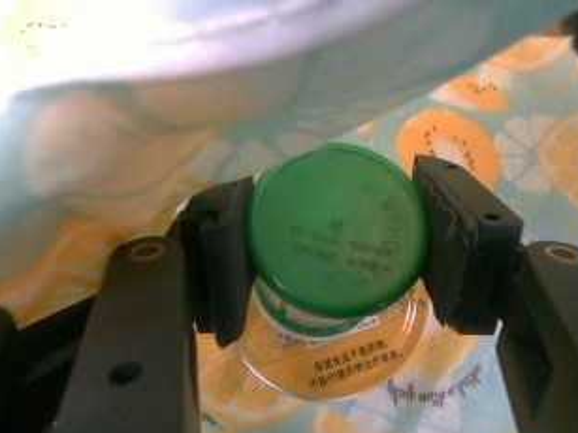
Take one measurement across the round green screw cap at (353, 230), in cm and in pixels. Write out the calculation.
Actual span ≈ 4.0 cm
Opposite edges: (249, 230), (426, 230)
Span in pixels = 426 − 249 = 177 px
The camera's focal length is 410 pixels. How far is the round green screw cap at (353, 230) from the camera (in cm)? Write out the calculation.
Distance from the camera = focal length × actual span / span in pixels = 410 × 4.0 / 177 = 9.3 cm
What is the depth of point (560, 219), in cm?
17.6
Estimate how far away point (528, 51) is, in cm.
20.1
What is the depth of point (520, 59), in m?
0.201
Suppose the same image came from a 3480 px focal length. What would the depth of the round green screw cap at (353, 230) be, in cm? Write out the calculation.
Distance from the camera = focal length × actual span / span in pixels = 3480 × 4.0 / 177 = 78.6 cm
